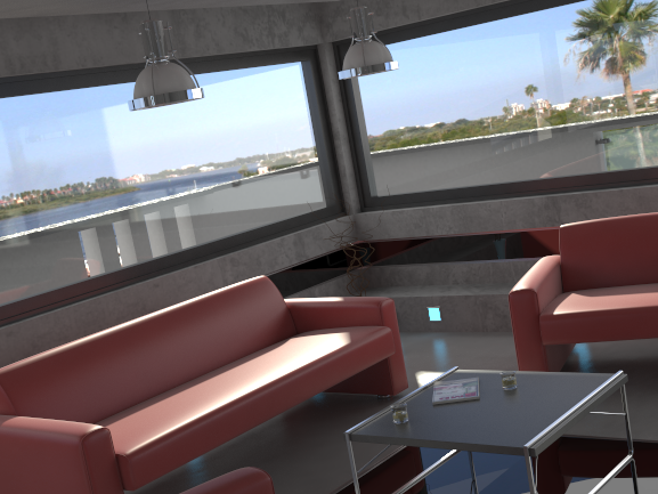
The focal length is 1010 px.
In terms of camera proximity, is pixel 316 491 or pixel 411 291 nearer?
pixel 316 491

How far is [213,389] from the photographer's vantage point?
5549 mm

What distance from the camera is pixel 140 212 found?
23.7 ft

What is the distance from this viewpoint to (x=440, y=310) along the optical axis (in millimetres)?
8129

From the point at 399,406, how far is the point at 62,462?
1606mm

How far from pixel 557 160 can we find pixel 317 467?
3.50 metres

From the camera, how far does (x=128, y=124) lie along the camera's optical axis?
7.18 m

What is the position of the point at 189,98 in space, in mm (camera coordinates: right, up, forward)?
(-691, 734, 5037)

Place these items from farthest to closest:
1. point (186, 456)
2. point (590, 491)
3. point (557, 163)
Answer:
point (557, 163) > point (186, 456) > point (590, 491)

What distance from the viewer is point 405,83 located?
8.56 m

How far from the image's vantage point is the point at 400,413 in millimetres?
4713

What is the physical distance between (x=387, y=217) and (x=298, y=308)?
6.95 ft

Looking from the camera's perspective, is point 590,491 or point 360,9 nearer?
point 590,491

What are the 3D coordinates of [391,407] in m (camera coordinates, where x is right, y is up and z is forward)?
(0.29, -0.76, 4.73)

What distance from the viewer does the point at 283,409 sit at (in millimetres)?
5536

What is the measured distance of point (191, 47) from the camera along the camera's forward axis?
7.50 metres

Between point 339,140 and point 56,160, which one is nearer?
point 56,160

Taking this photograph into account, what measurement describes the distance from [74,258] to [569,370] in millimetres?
3342

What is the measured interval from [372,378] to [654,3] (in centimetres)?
329

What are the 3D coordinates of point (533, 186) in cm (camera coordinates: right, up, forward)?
(160, 47, 798)

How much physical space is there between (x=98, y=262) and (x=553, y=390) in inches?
135

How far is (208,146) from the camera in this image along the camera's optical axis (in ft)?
25.6

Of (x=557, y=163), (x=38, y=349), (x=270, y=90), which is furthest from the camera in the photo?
(x=270, y=90)
